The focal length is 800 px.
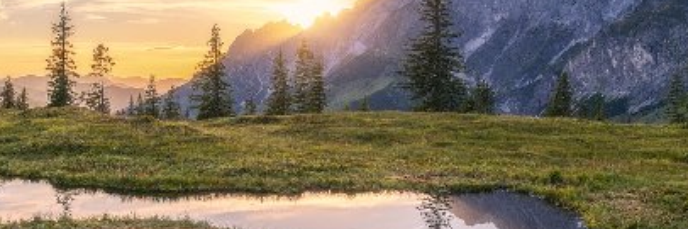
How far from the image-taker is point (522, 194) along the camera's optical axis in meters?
33.7

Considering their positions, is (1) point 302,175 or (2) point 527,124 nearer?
(1) point 302,175

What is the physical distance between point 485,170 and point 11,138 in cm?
2886

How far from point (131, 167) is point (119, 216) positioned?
11405 mm

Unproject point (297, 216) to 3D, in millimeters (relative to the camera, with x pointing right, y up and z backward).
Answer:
(-1657, -3627, -28567)

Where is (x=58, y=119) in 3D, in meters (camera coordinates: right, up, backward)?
(-21.30, -0.39, -60.38)

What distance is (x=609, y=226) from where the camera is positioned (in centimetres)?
2668

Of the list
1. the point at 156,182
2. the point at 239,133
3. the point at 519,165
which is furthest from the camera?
the point at 239,133

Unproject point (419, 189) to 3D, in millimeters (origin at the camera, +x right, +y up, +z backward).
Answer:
(3243, -3204, -34294)

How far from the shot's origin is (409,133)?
53.6 metres

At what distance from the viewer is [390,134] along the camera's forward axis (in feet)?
174

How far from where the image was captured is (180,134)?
165 ft

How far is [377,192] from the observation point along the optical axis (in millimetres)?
33808

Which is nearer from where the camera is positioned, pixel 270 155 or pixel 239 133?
pixel 270 155

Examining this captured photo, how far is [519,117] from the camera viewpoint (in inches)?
2422

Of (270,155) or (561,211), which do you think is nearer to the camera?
(561,211)

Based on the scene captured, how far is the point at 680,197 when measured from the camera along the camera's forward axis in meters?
30.3

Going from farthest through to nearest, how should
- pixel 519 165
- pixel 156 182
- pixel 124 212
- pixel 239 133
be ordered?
1. pixel 239 133
2. pixel 519 165
3. pixel 156 182
4. pixel 124 212

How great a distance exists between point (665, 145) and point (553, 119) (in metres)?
13.3

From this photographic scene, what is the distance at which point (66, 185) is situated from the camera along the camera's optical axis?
115 ft

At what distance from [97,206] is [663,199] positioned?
21566mm

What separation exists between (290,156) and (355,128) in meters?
14.1

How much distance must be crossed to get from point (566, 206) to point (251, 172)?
47.8 ft
